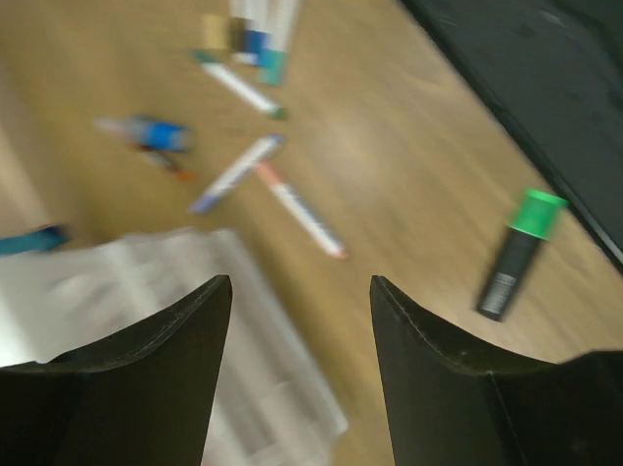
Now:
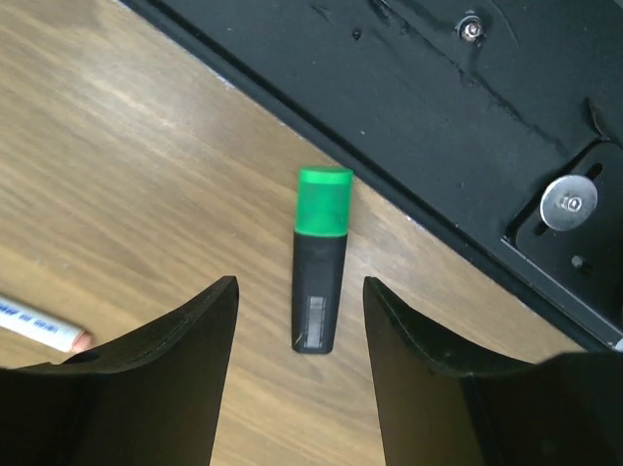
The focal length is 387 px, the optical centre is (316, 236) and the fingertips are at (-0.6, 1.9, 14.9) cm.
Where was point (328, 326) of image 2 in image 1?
[507, 300]
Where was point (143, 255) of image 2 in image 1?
[402, 214]
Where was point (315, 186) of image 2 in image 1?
[537, 200]
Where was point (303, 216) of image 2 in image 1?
[519, 217]
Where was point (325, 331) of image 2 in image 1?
[504, 303]
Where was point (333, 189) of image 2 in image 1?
[548, 205]
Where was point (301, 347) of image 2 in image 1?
[482, 308]
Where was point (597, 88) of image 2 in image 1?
out of view
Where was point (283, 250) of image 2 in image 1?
[493, 239]
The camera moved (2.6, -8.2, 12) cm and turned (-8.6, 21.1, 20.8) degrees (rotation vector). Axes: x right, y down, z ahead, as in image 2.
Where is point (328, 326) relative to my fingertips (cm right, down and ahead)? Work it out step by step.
Match in image 1: (507, 300)
Lens distortion: small
With the camera's turn undone = (507, 300) rotated by (8.6, -21.1, -20.8) degrees = (352, 198)
Shift in y = 198 - 326 = -128 px
Pixels from centre = 198 - 236 = -38 px
Depth = (focal length * move down - pixels from centre * move ahead) / shift = (387 * (-8.2) - (-38) * 12) / (-128) = (-3173.4 - (-456)) / (-128) = -2717.4 / (-128) = 21.2 cm
Right of the camera = (x - centre x) * depth / focal length = (328 - 316) * 21.2 / 387 = 0.7 cm
Down from the camera = (y - centre y) * depth / focal length = (326 - 236) * 21.2 / 387 = 4.9 cm
From the fingertips = (right, down, depth) - fingertips = (0.7, 4.9, 21.2) - (-0.6, 1.9, 14.9) = (1.3, 3.0, 6.3) cm
Between the fingers? no
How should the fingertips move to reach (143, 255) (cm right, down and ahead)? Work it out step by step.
Match in image 1: (402, 214)
Lens distortion: small
With the camera's turn undone = (402, 214) rotated by (8.6, -21.1, -20.8) degrees = (236, 152)
Shift in y = 152 - 255 = -103 px
Pixels from centre = 152 - 236 = -84 px
Depth = (focal length * move down - pixels from centre * move ahead) / shift = (387 * (-8.2) - (-84) * 12) / (-103) = (-3173.4 - (-1008)) / (-103) = -2165.4 / (-103) = 21.0 cm
Right of the camera = (x - centre x) * depth / focal length = (143 - 316) * 21.0 / 387 = -9.4 cm
Down from the camera = (y - centre y) * depth / focal length = (255 - 236) * 21.0 / 387 = 1.0 cm
From the fingertips = (right, down, depth) - fingertips = (-9.4, 1.0, 21.0) - (-0.6, 1.9, 14.9) = (-8.8, -0.9, 6.1) cm
Between the fingers? no
